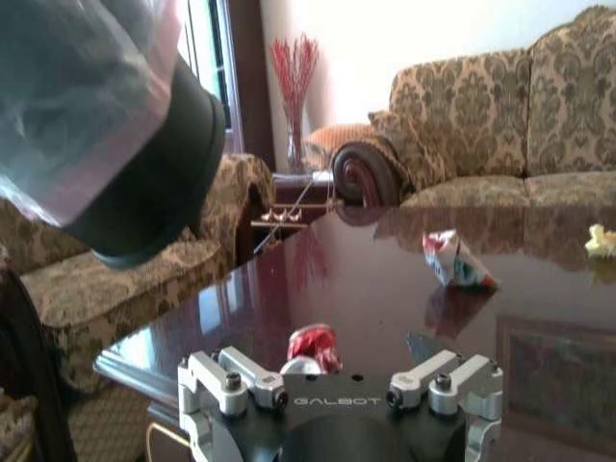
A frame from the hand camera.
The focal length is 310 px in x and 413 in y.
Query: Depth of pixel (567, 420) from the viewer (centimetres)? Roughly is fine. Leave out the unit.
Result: 25
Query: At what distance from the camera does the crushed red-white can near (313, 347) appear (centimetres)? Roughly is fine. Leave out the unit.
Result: 31
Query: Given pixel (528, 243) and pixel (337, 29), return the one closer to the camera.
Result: pixel (528, 243)
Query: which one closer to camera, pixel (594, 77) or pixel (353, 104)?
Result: pixel (594, 77)
